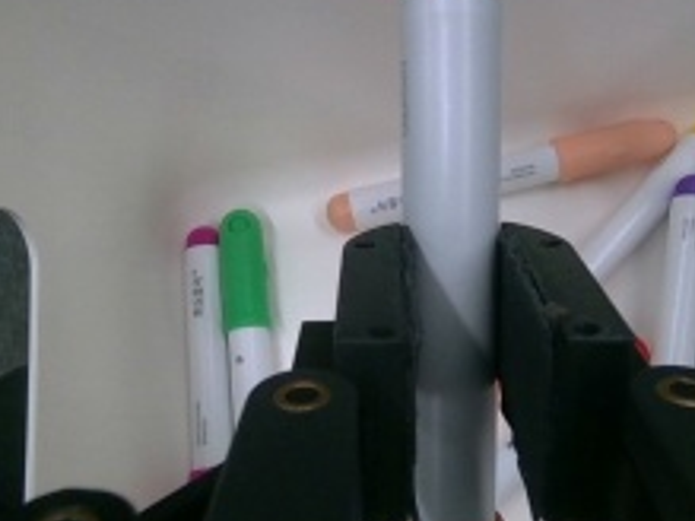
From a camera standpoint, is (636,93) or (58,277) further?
(636,93)

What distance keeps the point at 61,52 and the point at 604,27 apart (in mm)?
160

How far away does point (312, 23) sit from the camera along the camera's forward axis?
196 millimetres

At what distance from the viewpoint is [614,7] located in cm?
20.4

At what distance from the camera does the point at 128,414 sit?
0.732ft

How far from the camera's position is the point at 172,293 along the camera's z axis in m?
0.26

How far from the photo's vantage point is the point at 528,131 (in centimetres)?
25.6

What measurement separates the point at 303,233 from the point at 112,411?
3.72 inches

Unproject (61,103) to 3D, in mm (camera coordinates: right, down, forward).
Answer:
(-79, -44, 194)

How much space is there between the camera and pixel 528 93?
23.8cm

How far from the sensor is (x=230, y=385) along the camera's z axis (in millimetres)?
249

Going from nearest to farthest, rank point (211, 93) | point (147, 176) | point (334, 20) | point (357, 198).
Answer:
point (334, 20), point (211, 93), point (147, 176), point (357, 198)

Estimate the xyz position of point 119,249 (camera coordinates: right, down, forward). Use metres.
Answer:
(-0.076, -0.004, 0.235)

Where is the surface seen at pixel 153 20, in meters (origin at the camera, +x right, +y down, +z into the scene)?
(-0.052, -0.065, 0.187)

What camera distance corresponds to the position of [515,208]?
26.0 centimetres

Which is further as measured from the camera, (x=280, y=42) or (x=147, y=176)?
(x=147, y=176)

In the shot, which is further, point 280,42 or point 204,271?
point 204,271

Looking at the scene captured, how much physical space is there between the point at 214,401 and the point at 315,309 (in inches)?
1.91

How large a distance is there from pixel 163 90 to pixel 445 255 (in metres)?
0.14

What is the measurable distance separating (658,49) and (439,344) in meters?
0.18

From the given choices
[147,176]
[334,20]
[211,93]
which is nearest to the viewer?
[334,20]

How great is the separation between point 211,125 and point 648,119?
161mm

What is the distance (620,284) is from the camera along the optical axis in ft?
0.81
